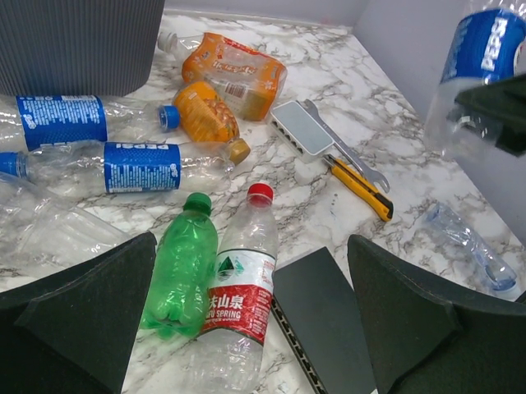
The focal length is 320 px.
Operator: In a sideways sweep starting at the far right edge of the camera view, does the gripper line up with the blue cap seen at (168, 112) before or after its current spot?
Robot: after
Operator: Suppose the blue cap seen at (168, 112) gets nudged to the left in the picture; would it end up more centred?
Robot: no
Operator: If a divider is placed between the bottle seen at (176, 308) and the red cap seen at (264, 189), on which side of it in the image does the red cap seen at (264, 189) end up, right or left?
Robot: right
